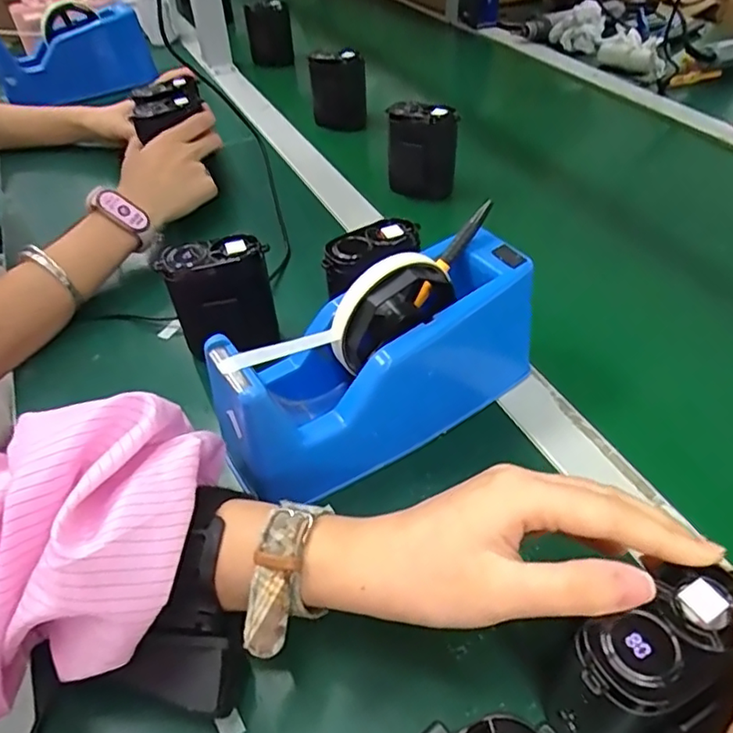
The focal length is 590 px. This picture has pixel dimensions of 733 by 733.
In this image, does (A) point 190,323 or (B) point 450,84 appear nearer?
(A) point 190,323

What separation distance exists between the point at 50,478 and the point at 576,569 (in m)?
0.216

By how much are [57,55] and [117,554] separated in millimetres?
900

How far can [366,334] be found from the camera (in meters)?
0.339

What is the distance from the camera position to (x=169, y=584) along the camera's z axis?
241 millimetres

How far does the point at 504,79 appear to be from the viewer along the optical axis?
1.115m

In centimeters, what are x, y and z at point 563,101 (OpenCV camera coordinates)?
(35.3, -47.3, 105.8)

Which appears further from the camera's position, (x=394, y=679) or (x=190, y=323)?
(x=190, y=323)

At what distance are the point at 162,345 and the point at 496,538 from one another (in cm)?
32.7

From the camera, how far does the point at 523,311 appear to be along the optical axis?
36.9 centimetres

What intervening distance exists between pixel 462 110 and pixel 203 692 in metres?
1.216

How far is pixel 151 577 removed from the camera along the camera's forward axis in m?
0.237

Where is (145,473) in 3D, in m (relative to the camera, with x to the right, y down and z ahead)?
(-0.097, 0.047, 0.260)

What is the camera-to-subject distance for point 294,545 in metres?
0.248

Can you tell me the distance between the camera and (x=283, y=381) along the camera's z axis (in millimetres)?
360

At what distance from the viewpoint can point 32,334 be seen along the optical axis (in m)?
0.432

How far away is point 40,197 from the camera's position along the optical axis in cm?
75.8

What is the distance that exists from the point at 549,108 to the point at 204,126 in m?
0.745

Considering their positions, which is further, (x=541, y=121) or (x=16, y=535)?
(x=541, y=121)

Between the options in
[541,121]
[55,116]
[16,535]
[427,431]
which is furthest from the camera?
[541,121]

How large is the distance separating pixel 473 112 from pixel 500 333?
1.013 meters

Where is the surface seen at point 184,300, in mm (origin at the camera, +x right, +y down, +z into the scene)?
(-118, -43, 383)

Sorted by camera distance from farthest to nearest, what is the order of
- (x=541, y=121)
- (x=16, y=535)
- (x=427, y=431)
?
1. (x=541, y=121)
2. (x=427, y=431)
3. (x=16, y=535)
